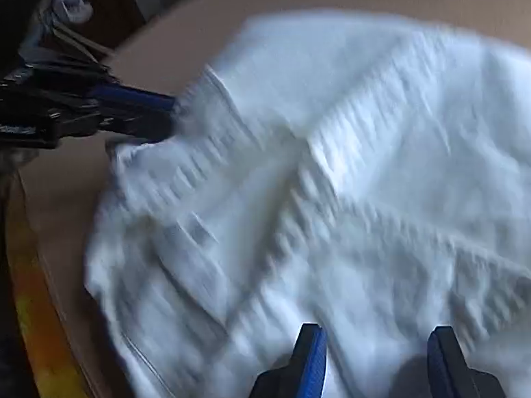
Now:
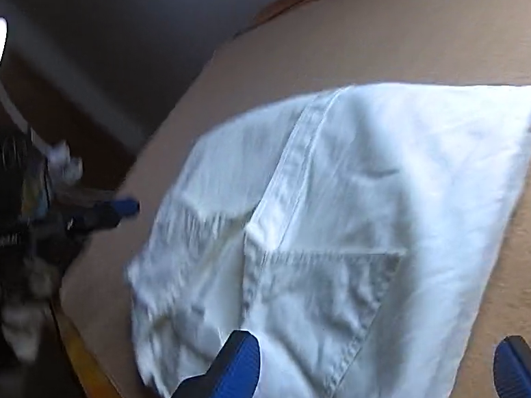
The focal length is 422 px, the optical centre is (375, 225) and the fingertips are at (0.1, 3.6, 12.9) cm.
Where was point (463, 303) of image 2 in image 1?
out of view
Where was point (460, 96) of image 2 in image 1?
out of view
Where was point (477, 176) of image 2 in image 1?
out of view
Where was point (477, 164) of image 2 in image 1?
out of view
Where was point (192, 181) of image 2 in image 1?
[238, 62]
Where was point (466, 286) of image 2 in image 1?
out of view
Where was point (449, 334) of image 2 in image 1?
out of view
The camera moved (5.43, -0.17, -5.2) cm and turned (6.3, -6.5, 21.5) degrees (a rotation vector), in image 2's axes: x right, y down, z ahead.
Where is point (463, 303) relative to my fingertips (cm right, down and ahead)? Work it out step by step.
Same point in image 1: out of view, so can't triangulate
Depth ≈ 16.2 cm
Right of the camera ≈ 3.5 cm
Down from the camera ≈ 3.1 cm
Offset = (right, down, depth) − fingertips = (3.5, 3.1, 16.2) − (0.1, 3.6, 12.9) = (3.4, -0.5, 3.3) cm
Is that point where the fingertips would close? no
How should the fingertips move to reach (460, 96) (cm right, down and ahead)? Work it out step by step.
Same point in image 1: out of view, so can't triangulate
Depth ≈ 21.5 cm
Right of the camera ≈ 4.5 cm
Down from the camera ≈ -6.9 cm
Offset = (right, down, depth) − fingertips = (4.5, -6.9, 21.5) − (0.1, 3.6, 12.9) = (4.4, -10.5, 8.6) cm
Is that point where the fingertips would close? no
